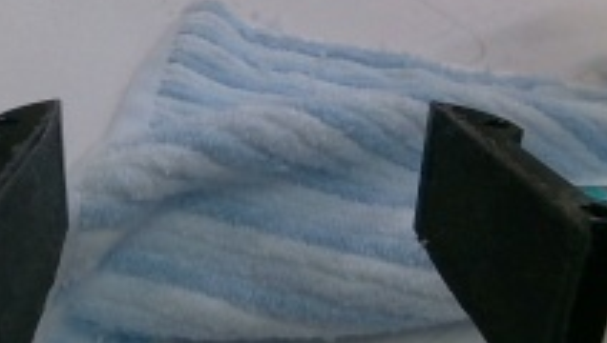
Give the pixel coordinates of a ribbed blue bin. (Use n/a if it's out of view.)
n/a

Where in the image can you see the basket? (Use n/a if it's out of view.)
n/a

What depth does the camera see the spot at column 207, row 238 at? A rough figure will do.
17 centimetres

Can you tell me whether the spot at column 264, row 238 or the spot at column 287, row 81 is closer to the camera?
The spot at column 264, row 238

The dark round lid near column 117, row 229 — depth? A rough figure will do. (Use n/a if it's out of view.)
n/a

